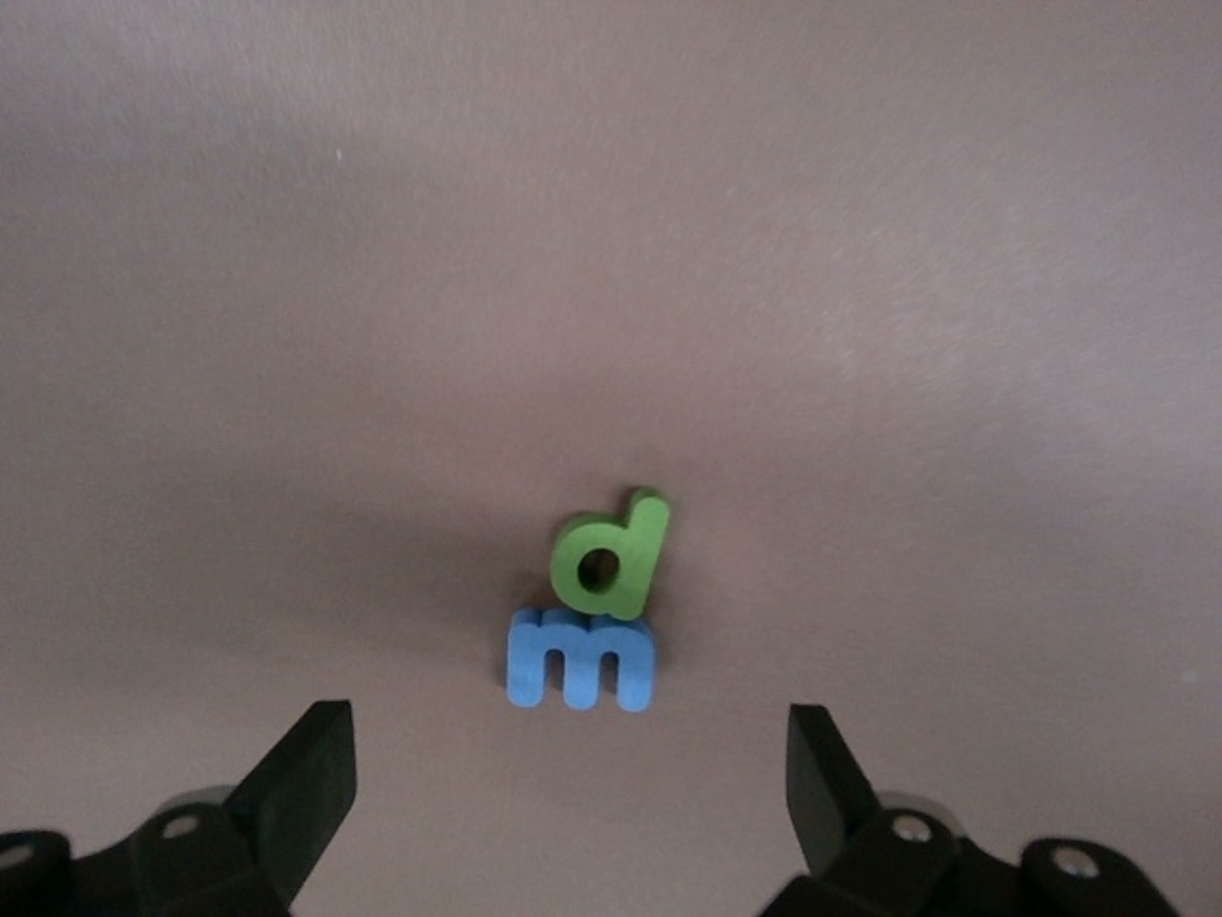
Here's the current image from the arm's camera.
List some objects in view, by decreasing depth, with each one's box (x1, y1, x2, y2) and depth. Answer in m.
- blue letter m: [506, 608, 655, 713], 0.182 m
- green letter d: [550, 489, 670, 621], 0.175 m

